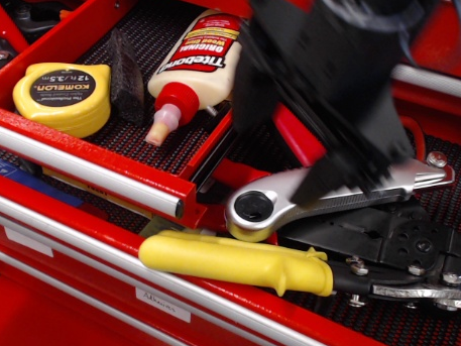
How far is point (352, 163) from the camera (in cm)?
24.7
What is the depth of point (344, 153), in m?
0.249
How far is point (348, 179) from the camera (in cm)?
25.3
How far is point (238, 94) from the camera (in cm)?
29.1
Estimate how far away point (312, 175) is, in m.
0.265
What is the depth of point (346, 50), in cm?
22.0
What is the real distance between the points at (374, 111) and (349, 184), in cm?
3.5
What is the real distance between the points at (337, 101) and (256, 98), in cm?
6.9
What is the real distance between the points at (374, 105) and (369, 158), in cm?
2.1
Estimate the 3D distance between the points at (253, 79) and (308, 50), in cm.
5.2
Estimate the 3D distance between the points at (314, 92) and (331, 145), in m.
0.028
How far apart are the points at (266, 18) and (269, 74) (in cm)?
2.7
